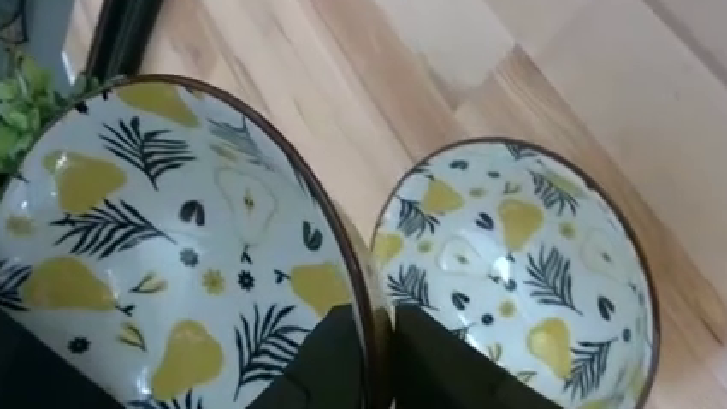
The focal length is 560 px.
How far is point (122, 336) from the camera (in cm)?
15.8
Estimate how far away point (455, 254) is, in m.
0.262
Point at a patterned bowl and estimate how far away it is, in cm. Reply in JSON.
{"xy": [505, 248], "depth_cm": 25.5}
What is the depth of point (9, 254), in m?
0.153
